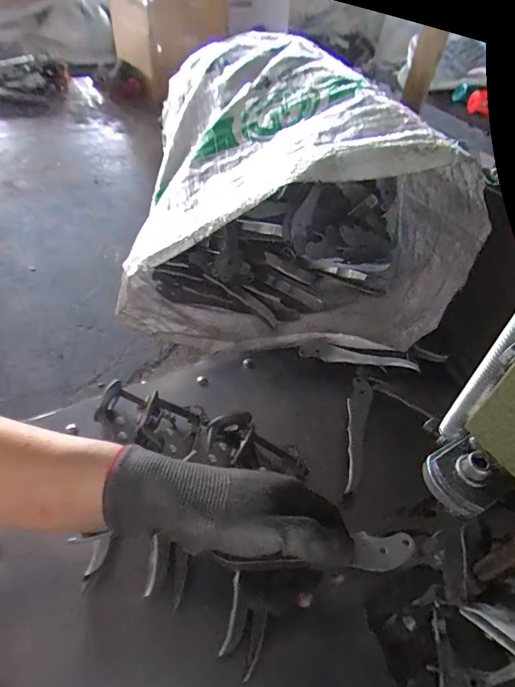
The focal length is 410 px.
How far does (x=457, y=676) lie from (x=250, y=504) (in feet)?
0.631

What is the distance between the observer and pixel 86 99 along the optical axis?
1.178 metres

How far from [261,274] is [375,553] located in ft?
1.018

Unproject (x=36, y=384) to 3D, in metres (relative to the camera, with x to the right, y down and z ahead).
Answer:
(-0.234, 0.044, 0.438)

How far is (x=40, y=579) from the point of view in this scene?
35.0 centimetres

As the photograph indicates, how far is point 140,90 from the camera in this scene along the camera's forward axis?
3.716ft

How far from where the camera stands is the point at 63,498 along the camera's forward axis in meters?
0.241

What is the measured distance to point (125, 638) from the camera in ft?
1.191

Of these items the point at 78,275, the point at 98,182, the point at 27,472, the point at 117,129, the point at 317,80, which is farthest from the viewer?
the point at 117,129

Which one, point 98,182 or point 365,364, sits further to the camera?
point 98,182

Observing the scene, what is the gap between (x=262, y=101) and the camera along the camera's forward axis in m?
0.433

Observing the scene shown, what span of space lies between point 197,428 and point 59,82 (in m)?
1.326

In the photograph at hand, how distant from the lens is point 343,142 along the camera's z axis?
336mm

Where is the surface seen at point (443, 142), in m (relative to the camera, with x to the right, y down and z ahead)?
(0.139, -0.150, 0.310)

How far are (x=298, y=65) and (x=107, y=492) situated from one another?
45.6cm

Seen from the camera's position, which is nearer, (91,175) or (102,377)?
(102,377)

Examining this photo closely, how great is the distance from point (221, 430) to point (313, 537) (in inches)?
6.25

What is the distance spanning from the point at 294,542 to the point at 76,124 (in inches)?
44.61

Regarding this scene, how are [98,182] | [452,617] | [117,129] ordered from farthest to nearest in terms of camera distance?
[117,129] > [98,182] > [452,617]

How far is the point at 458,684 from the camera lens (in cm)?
27.4

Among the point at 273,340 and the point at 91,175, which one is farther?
the point at 91,175

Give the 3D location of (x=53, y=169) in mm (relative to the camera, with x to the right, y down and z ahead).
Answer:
(-399, -340, 807)

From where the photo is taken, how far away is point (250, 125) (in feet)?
1.395
